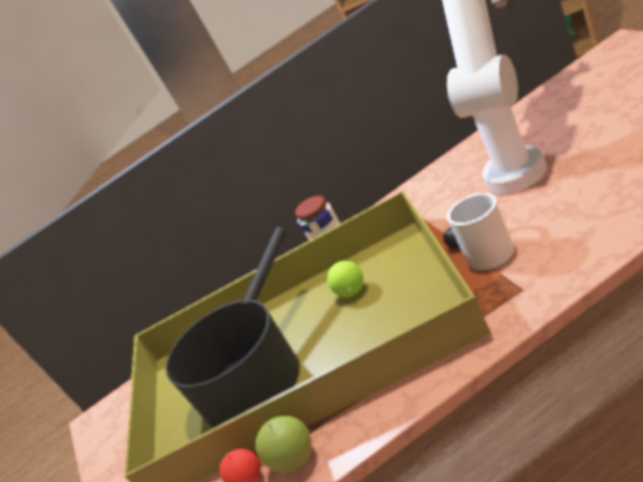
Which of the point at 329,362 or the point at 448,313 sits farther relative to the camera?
the point at 329,362

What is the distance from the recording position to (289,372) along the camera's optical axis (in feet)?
3.98

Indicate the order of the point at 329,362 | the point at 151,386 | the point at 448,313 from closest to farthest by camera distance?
the point at 448,313
the point at 329,362
the point at 151,386

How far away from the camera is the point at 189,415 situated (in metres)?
1.29

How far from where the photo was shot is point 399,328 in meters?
1.21

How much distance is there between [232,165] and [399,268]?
0.49 meters

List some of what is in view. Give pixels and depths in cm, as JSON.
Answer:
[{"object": "mug", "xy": [481, 234], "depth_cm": 119.9}, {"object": "pot", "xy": [226, 347], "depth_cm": 134.0}, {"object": "jar", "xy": [316, 216], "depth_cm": 147.8}]

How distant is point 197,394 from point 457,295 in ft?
1.48

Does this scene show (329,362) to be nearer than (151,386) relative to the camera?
Yes

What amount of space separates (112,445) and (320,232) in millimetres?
572

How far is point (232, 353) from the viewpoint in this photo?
134.7 cm

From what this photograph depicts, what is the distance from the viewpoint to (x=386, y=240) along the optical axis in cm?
145.4

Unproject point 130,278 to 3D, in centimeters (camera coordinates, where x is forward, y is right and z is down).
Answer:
(163.1, -42.2, 8.5)

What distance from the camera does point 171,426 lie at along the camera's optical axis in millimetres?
1291

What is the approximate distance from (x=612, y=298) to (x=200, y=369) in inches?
47.14

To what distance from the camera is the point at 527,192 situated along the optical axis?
1366mm

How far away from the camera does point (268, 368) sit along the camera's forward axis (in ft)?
3.84

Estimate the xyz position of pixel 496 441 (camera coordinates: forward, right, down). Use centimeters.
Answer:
(177.2, 42.4, 48.6)
